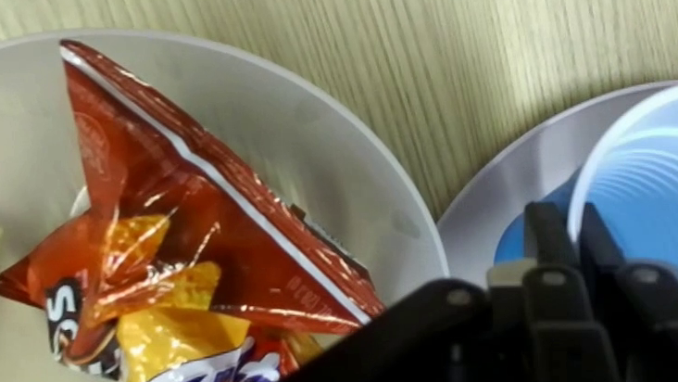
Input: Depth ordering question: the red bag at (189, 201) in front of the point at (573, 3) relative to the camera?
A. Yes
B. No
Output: A. Yes
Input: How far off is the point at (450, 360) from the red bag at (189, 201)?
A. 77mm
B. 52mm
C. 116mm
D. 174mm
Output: C. 116mm
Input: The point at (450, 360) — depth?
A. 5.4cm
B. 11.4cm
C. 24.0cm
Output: B. 11.4cm
